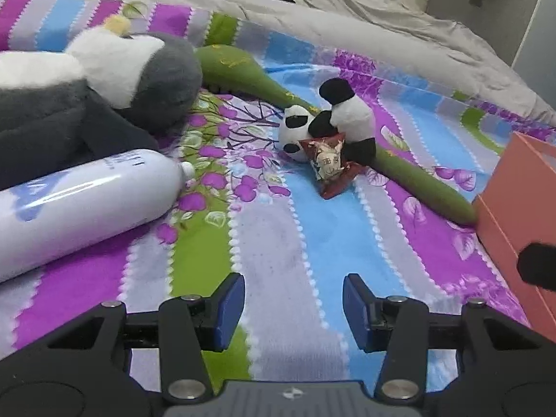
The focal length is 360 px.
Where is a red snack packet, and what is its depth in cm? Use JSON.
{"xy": [337, 172], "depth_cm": 36.7}
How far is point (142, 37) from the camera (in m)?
0.321
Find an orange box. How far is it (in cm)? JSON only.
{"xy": [546, 194], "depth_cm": 28.1}
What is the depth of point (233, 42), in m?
0.561
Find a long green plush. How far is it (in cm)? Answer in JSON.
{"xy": [229, 70], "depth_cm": 47.9}
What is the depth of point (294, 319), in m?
0.236
